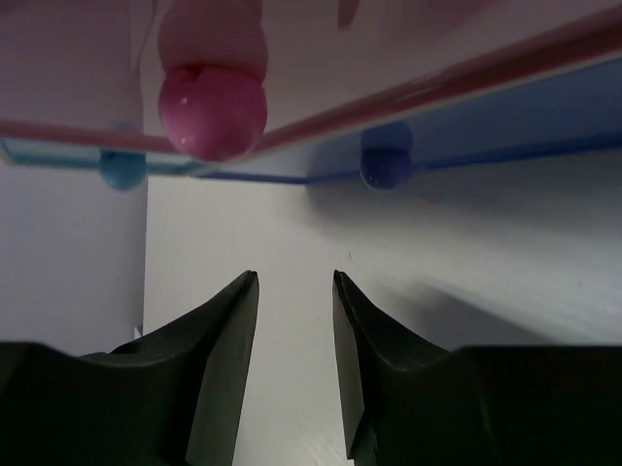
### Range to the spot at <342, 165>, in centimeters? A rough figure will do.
19 cm

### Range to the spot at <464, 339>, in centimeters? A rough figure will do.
16 cm

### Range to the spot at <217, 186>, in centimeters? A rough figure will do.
40 cm

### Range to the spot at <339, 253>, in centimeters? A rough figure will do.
23 cm

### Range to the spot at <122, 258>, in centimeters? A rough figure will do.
74 cm

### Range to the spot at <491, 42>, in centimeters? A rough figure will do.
6 cm

